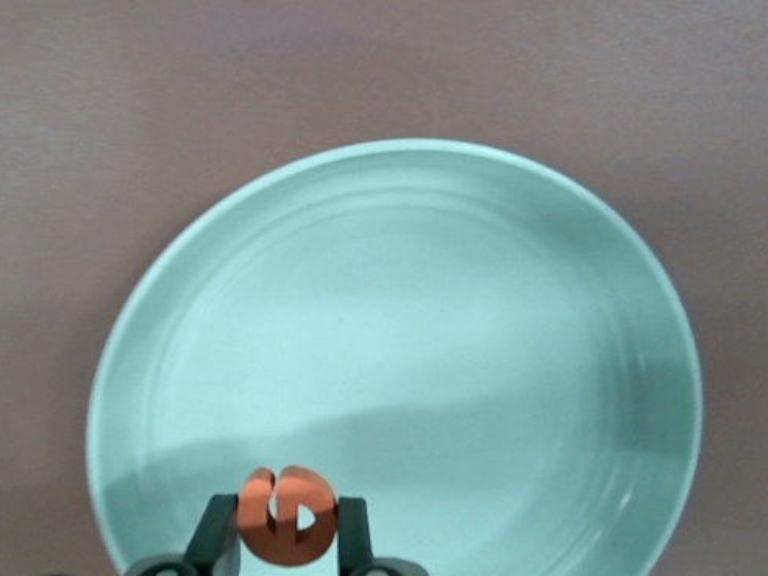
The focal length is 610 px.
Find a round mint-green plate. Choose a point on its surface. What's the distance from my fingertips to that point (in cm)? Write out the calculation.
Where the fingertips would meet: pixel (290, 534), depth ≈ 16.4 cm
Round mint-green plate: pixel (425, 323), depth ≈ 20.5 cm
Forward = object depth - fingertip depth = 20.5 - 16.4 = 4.1 cm
Right of the fingertips ≈ 4.3 cm
Down from the fingertips ≈ -5.7 cm
Distance = √(forward² + right² + down²) = √(4.1² + 4.3² + (-5.7)²) = 8.2 cm
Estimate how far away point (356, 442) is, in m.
0.212
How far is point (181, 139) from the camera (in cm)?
19.0
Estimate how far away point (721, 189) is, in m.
0.208
